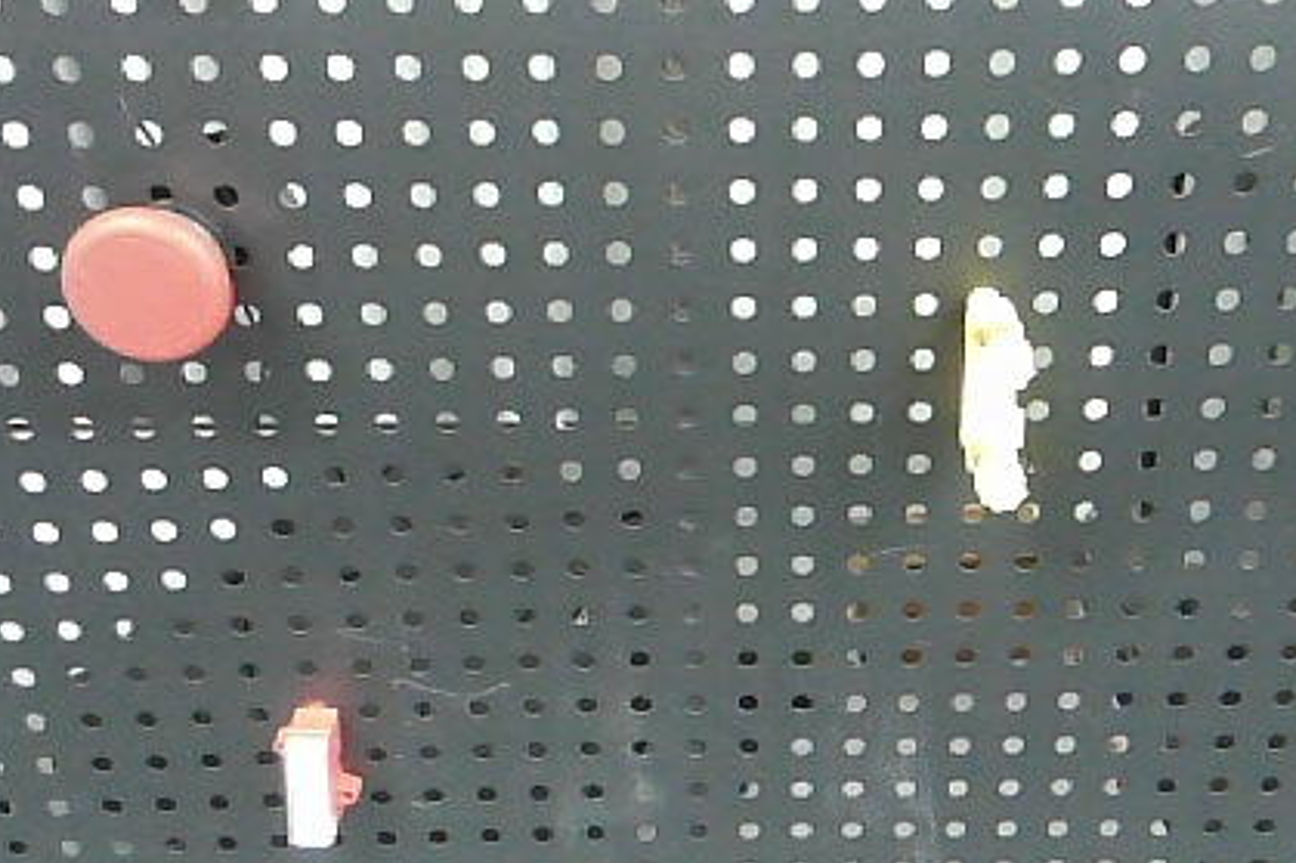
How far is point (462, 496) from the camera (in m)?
0.41
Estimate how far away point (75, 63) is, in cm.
36.2
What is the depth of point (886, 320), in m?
0.40
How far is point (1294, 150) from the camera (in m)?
0.38
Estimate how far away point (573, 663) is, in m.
0.44
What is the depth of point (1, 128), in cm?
36.7
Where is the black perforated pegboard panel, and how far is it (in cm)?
(505, 412), 40.5 cm
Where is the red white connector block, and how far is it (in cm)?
(320, 784), 43.8 cm
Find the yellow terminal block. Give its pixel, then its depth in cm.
(994, 422), 36.7 cm
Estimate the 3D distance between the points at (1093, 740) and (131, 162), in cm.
30.9
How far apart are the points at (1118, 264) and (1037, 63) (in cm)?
5.7
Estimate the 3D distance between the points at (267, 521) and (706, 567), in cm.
12.1
